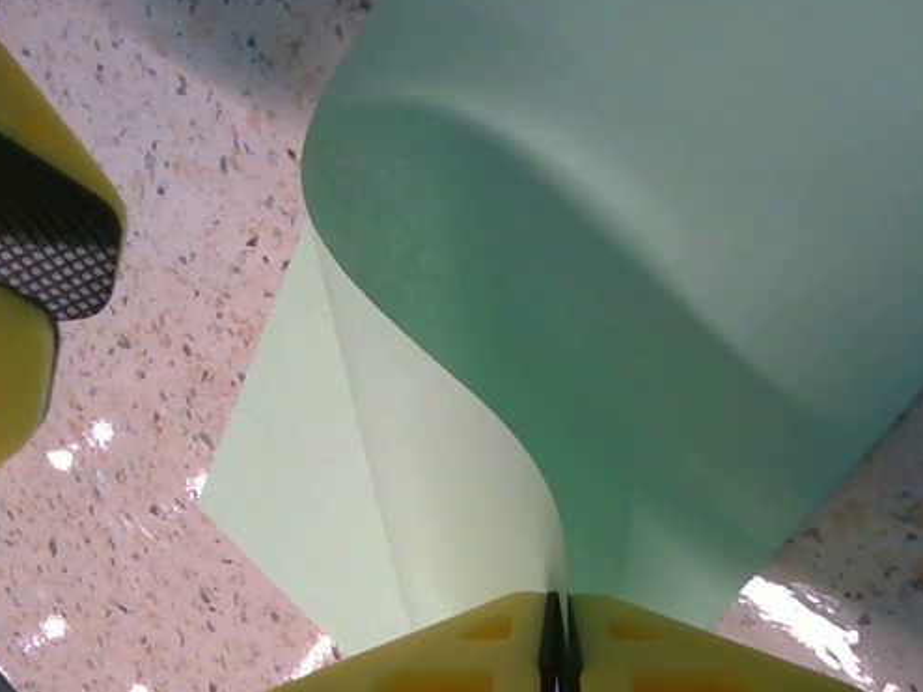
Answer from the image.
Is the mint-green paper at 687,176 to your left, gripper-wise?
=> nope
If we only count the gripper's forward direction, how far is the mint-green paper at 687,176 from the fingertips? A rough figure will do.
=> around 0.03 metres
